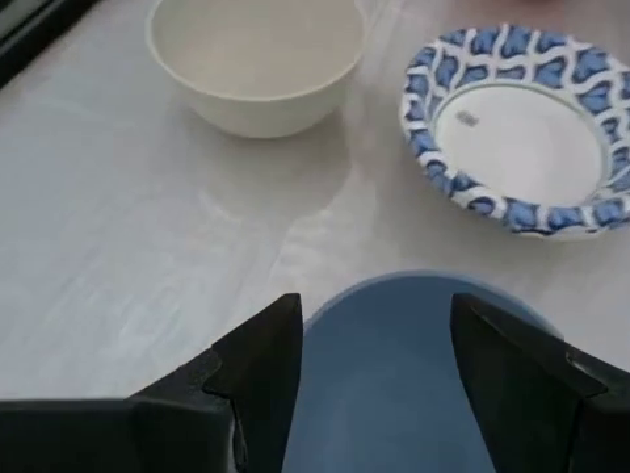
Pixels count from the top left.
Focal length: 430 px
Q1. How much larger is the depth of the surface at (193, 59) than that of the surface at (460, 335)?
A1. 8.8 inches.

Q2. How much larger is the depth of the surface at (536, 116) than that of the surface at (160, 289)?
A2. 2.2 inches.

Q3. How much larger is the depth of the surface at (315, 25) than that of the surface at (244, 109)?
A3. 2.5 inches.

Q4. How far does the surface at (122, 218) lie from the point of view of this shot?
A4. 11.5 inches.

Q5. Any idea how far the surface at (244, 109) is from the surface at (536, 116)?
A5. 8.9 inches.

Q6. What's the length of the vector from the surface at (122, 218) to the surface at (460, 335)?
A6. 10.1 inches.

